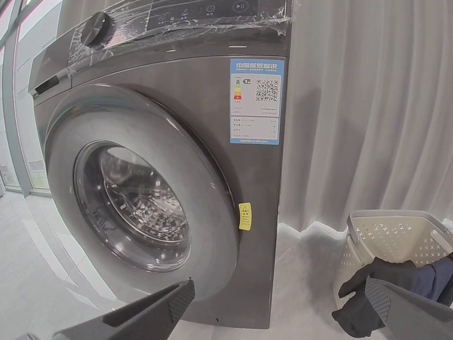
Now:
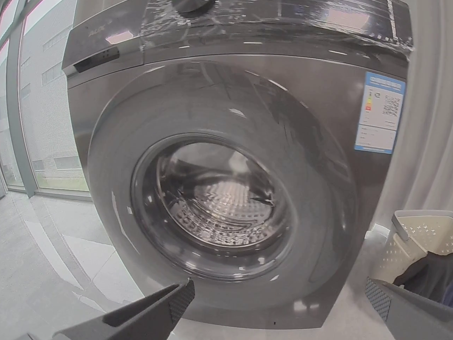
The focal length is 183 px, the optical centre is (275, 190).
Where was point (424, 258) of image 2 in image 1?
[370, 265]
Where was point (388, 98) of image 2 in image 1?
[262, 82]
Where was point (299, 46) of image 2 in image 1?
[164, 52]
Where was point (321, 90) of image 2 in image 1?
[187, 88]
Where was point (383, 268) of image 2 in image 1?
[341, 271]
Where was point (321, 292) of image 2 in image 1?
[249, 292]
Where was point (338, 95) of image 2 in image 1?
[203, 90]
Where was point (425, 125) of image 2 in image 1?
[398, 119]
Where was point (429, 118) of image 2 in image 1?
[403, 111]
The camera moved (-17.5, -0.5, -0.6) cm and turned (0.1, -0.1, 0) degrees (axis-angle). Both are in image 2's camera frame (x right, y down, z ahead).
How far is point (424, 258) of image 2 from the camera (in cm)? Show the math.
In image 1: (370, 265)
Lens distortion: too large to triangulate
Depth by eye ≈ 38.9 cm
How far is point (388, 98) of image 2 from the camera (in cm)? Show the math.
In image 1: (262, 82)
Lens distortion: too large to triangulate
Depth by eye ≈ 21.4 cm
